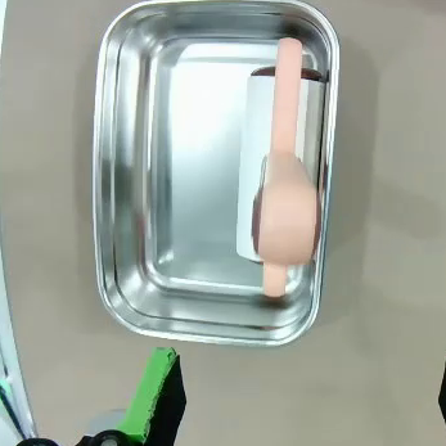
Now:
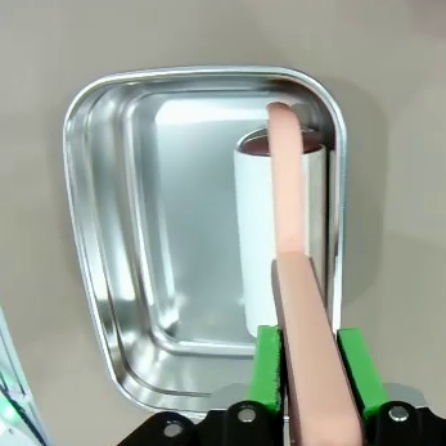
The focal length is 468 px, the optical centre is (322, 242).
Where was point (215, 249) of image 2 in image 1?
[215, 185]
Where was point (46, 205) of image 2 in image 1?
[66, 137]
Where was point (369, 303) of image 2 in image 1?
[356, 248]
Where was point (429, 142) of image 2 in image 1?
[415, 95]
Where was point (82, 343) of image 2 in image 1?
[76, 281]
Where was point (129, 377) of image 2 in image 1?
[118, 293]
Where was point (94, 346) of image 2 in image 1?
[87, 283]
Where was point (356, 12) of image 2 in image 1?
out of view
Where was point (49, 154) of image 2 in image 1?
[76, 91]
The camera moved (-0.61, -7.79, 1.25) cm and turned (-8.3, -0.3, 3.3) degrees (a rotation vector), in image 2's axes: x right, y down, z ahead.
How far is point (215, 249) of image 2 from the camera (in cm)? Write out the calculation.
In image 1: (215, 185)
Lens distortion: small
With the camera's turn undone = (215, 185) rotated by (8.3, 0.3, -3.3) degrees = (209, 121)
Parallax in y = 121 - 249 = -128 px
Pixels from centre = 121 - 242 = -121 px
Depth = (focal length × move down - pixels from centre × move ahead) / parallax = (468 × (-7.79) - (-121) × 1.25) / (-128) = (-3645.72 - (-151.25)) / (-128) = -3494.47 / (-128) = 27.3 cm
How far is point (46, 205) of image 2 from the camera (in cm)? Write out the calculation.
In image 1: (66, 137)
Lens distortion: too large to triangulate
Depth by eye ≈ 25.7 cm
